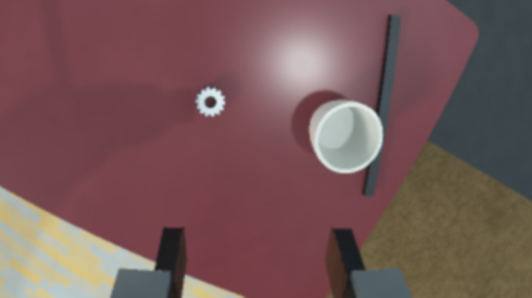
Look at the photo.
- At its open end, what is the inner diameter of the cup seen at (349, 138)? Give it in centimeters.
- 5 cm
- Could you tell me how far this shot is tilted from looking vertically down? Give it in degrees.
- 19 degrees
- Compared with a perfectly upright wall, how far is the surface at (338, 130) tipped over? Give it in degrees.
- 90 degrees
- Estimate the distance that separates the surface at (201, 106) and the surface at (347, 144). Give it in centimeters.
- 14 cm
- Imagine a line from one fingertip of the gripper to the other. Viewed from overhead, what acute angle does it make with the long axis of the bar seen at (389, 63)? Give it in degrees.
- 86 degrees
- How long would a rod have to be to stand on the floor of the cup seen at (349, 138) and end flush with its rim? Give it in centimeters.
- 4 cm
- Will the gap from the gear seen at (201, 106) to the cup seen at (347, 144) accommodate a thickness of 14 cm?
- no
